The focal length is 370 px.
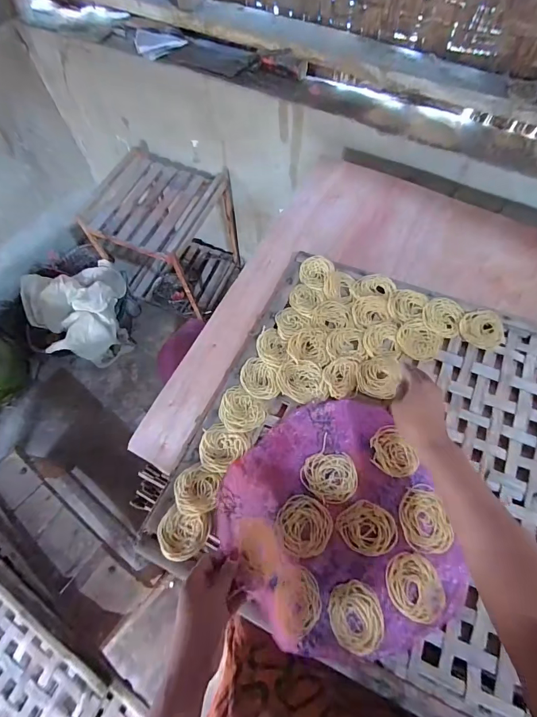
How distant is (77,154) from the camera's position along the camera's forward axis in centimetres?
150.0

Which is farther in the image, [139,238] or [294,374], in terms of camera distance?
[139,238]

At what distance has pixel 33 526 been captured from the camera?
0.980 metres

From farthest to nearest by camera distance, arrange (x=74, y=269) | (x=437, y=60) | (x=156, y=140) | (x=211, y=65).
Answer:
(x=74, y=269) > (x=156, y=140) > (x=211, y=65) > (x=437, y=60)

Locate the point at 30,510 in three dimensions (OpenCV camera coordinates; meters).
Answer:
(-0.623, 0.396, 0.995)

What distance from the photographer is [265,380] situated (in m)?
0.637

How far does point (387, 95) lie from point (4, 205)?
1.339 m

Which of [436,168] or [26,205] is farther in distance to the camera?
[26,205]

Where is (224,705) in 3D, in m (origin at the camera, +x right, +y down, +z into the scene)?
(-0.066, 0.512, 0.578)

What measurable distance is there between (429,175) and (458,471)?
73.9cm

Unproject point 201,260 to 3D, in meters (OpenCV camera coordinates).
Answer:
(-0.291, -0.433, 1.597)

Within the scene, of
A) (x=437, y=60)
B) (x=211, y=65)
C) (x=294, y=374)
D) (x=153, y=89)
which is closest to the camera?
(x=294, y=374)

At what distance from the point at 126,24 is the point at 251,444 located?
1206 mm

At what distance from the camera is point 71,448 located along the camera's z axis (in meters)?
1.377

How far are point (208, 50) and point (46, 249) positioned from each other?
3.499 ft

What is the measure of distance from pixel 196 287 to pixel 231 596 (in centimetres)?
125.4

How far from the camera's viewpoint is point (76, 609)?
0.901 m

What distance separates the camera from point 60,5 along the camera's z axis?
1.144 m

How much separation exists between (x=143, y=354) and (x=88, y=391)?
0.815 ft

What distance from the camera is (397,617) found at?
0.512 m

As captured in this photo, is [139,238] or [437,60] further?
[139,238]

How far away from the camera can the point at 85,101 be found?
4.135ft

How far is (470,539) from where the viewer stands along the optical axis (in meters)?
0.404
